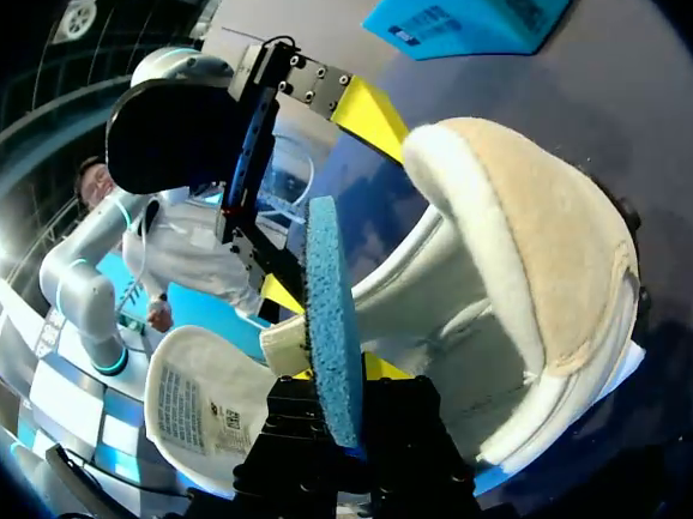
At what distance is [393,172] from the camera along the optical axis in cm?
32.2

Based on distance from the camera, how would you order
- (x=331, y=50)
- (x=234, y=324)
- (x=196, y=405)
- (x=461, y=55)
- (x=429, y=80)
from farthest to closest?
(x=234, y=324) > (x=331, y=50) > (x=429, y=80) > (x=461, y=55) > (x=196, y=405)

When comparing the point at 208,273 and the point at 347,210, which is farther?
the point at 208,273

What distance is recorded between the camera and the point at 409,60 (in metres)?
0.438

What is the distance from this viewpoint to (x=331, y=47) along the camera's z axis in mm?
1185

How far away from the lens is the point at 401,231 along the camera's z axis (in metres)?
0.258

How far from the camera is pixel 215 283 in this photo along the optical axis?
869 millimetres

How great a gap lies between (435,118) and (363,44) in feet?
4.839

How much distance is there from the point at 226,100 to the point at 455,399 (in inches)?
8.90

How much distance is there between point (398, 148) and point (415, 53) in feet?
1.553

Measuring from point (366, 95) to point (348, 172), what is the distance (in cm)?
45.4

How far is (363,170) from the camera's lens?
1.400 feet

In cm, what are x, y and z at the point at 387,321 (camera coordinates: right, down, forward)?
(2.0, 3.0, 11.8)

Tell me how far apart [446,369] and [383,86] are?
2.137ft

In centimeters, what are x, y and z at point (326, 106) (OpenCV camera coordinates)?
(-0.8, -5.7, 8.2)

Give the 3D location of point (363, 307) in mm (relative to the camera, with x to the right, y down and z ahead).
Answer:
(7, 21, 107)

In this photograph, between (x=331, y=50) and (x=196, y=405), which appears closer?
(x=196, y=405)

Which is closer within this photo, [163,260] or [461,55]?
[461,55]

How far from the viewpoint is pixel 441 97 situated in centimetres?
26.8

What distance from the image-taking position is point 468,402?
0.121 metres

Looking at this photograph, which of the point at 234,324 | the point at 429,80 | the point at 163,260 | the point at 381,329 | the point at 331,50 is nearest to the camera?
the point at 381,329

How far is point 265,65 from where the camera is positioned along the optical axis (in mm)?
89

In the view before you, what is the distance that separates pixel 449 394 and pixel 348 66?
69.95 inches
